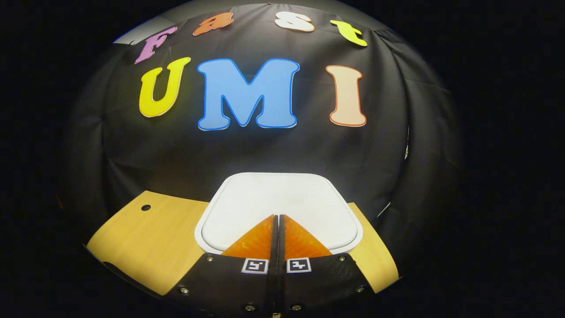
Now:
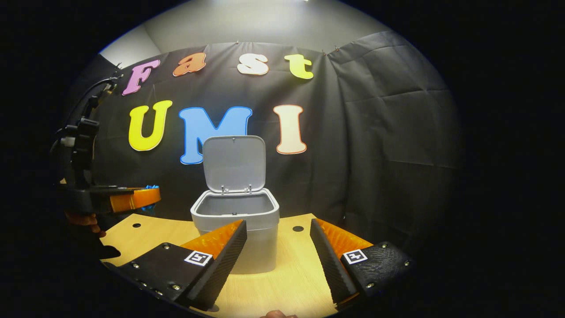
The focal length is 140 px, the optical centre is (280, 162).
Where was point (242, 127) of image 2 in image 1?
[286, 84]
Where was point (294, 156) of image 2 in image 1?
[349, 130]
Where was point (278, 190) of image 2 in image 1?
[326, 171]
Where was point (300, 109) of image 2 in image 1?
[359, 74]
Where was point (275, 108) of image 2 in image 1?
[328, 68]
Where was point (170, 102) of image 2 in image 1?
[188, 59]
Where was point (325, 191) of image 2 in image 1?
[375, 179]
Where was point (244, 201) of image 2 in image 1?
hidden
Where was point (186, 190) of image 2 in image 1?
[205, 162]
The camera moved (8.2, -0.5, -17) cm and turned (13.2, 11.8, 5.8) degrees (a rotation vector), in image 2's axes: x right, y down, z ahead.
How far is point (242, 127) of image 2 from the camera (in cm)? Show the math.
Match in image 1: (286, 84)
Lens distortion: too large to triangulate
Depth by eye ≈ 62.3 cm
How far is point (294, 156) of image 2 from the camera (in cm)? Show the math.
Match in image 1: (349, 130)
Lens distortion: too large to triangulate
Depth by eye ≈ 72.6 cm
